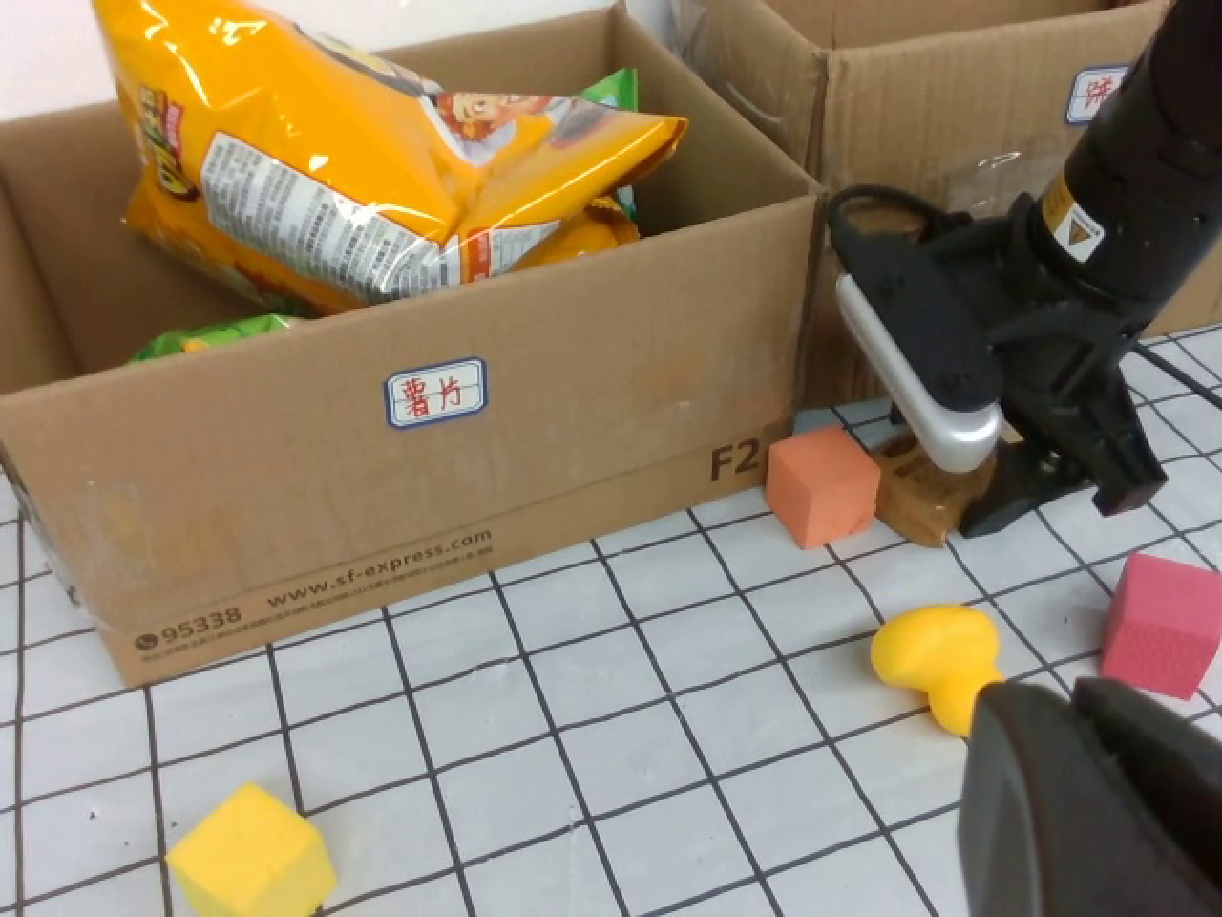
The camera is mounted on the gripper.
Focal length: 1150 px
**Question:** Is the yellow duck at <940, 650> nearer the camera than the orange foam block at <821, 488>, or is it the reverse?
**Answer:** the yellow duck

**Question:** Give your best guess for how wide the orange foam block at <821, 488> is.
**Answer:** 5.0 centimetres

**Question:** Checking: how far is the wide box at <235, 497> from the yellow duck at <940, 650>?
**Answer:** 26.1 centimetres

